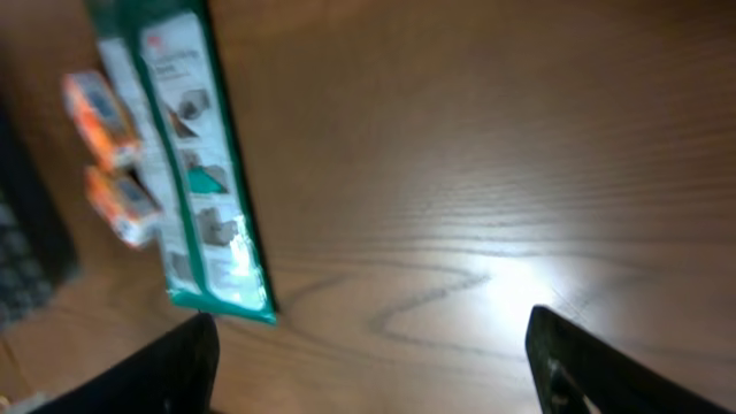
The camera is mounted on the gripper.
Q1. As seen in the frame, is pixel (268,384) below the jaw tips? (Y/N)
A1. Y

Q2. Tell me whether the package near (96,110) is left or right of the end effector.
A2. Left

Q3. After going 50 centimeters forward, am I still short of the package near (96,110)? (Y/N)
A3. N

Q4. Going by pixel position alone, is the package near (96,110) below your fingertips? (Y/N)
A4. N

